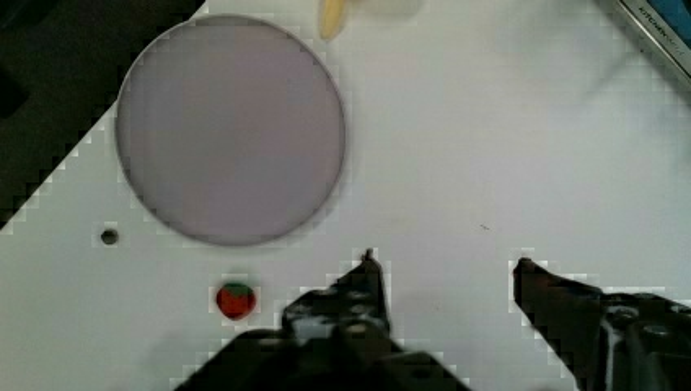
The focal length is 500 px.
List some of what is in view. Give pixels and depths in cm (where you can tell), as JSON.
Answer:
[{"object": "round lilac plate", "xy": [232, 129]}, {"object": "small strawberry", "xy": [235, 298], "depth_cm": 48.3}]

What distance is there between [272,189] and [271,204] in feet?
0.047

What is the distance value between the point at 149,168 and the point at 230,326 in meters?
0.170

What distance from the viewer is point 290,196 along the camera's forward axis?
48.5 centimetres

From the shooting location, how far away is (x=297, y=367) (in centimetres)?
10.4

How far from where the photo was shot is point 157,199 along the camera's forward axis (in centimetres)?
47.9

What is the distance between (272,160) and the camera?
0.487 metres

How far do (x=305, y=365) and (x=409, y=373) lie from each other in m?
0.029

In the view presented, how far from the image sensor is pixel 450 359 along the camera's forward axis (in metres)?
0.489

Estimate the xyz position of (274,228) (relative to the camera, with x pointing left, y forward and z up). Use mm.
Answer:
(76, 483, -37)

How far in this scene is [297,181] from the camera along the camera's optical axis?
1.595 ft

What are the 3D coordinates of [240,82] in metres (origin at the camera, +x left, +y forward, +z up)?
(0.108, 0.483, 0.104)

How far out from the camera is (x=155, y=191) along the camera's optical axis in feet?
1.573

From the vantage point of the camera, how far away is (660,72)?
51.5 cm
